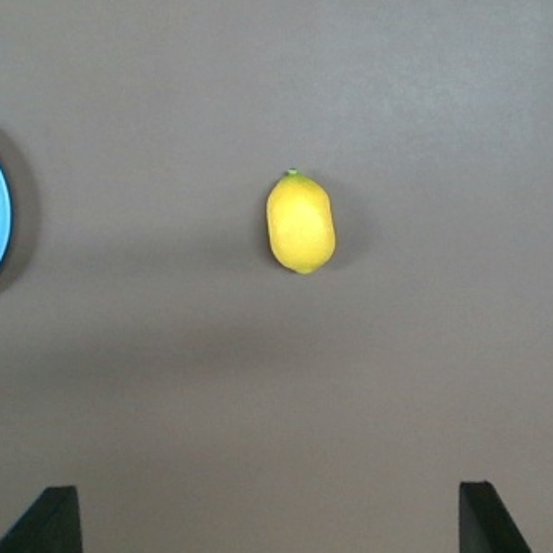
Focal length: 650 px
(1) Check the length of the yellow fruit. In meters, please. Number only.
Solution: 0.092
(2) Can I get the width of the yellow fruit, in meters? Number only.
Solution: 0.054
